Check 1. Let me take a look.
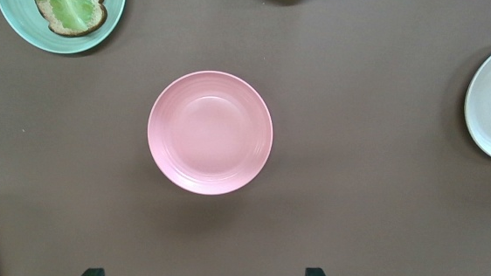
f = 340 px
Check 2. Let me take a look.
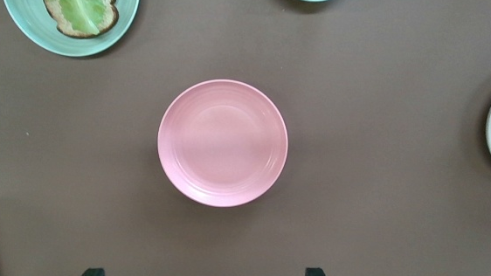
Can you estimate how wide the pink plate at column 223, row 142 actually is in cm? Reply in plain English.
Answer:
Approximately 19.8 cm.
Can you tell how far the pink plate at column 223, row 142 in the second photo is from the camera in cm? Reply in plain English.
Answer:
I'd estimate 53.7 cm.
